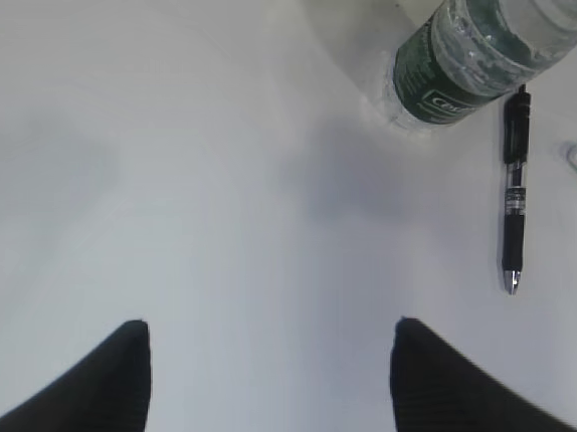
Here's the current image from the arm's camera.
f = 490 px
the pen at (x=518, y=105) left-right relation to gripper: right
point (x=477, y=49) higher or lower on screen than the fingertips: higher
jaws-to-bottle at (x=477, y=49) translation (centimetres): right: 9.9, then up: 6.6, then forward: 15.0
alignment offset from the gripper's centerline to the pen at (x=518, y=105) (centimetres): right: 17.2, then up: 2.6
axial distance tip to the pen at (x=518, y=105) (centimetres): 24.9
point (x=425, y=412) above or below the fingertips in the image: below
